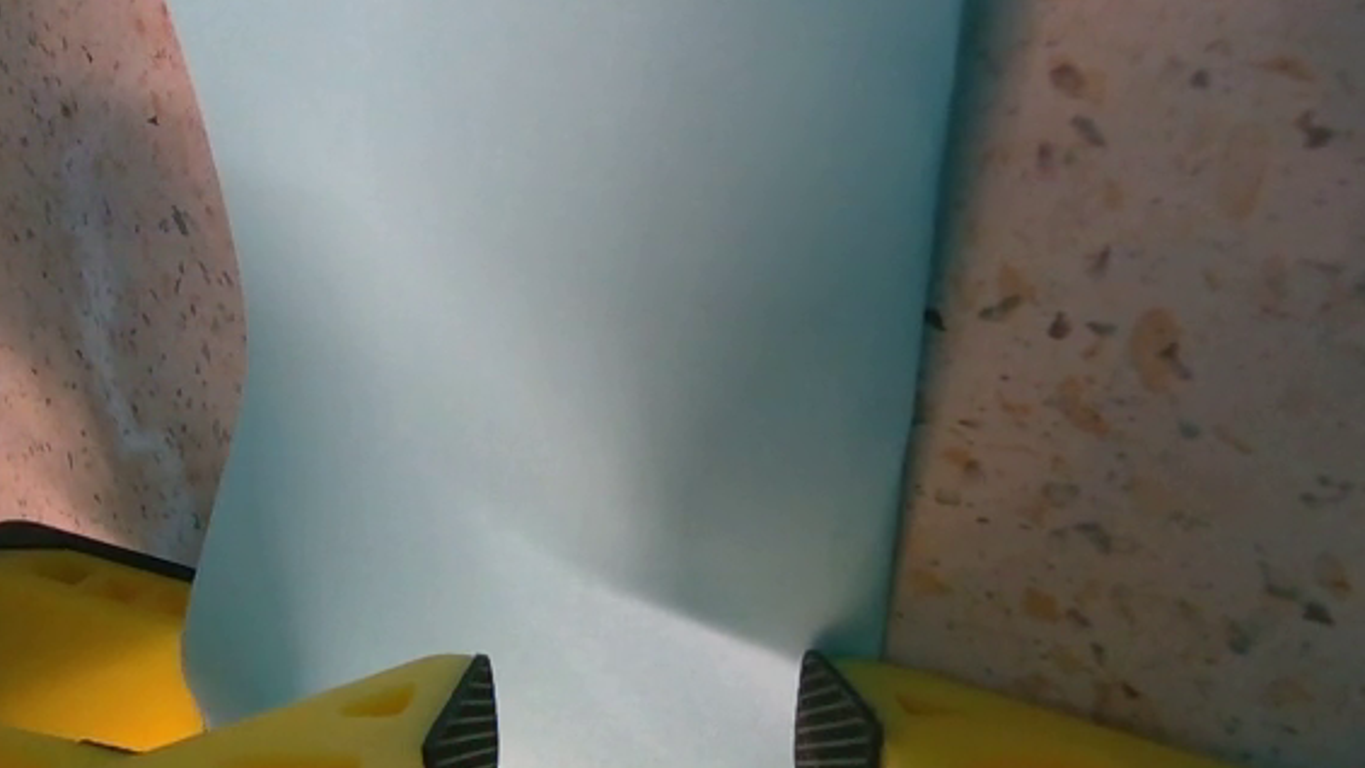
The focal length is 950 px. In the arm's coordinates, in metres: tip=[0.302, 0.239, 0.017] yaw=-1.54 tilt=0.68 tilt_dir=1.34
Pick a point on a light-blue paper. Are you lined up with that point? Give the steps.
Light-blue paper: at (568, 49)
Spot straight below the gripper: (700, 661)
Gap right in the picture ≈ -0.015 m
Gap up in the picture ≈ 0.061 m
Picture right, in the arm's axes = (cos(yaw), sin(yaw)) = (cos(-1.54), sin(-1.54)) = (0.031, -1.000)
Picture up, in the arm's axes = (-sin(yaw), cos(yaw)) = (1.000, 0.031)
Move = gap right · picture right + gap up · picture up = -0.015 · (0.031, -1.000) + 0.061 · (1.000, 0.031) = (0.061, 0.017) m
Goal = tip + move = (0.302, 0.239) + (0.061, 0.017) = (0.363, 0.256) m
Distance to move = √(0.061² + 0.017²) = 0.063 m
Lined up (within 0.02 m)? 0.063 ≥ 0.02, so no
